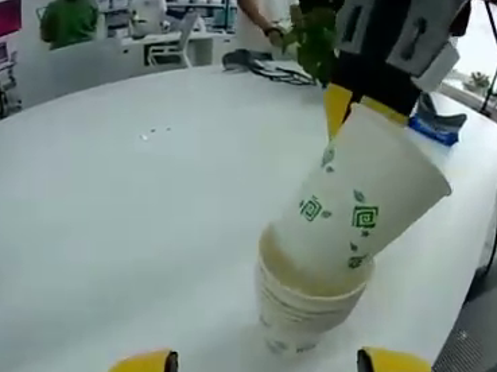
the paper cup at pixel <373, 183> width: 5.7 cm
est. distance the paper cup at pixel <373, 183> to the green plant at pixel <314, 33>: 79.7 cm
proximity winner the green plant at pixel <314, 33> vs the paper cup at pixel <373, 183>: the paper cup
